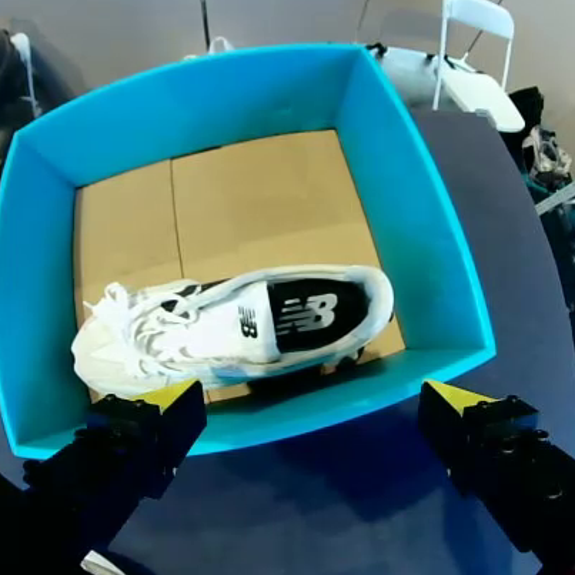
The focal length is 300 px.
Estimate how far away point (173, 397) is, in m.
0.088
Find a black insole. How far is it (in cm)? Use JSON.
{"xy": [316, 310], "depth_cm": 25.9}
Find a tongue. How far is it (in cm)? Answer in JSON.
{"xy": [233, 327], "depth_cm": 19.1}
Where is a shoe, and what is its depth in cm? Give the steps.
Location: (268, 323)
Edges: (228, 280), (238, 382)
Apparent size = √((238 - 228)² + (382 - 280)²) = 102 px
Real size ≈ 6.9 cm
Depth = focal length · real size / apparent size = 300 · 6.9 / 102 = 20.3 cm
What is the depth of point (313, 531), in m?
0.246
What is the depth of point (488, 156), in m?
0.404
